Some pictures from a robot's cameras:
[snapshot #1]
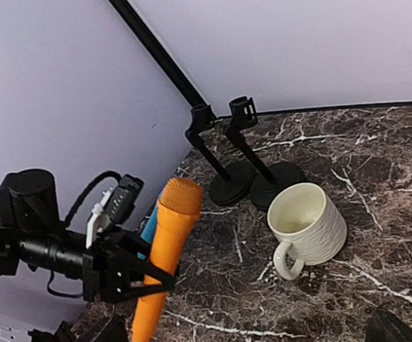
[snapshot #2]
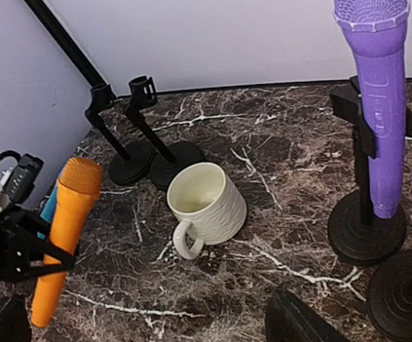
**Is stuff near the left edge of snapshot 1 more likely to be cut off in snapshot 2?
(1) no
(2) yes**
2

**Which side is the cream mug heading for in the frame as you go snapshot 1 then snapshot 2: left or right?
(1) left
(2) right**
1

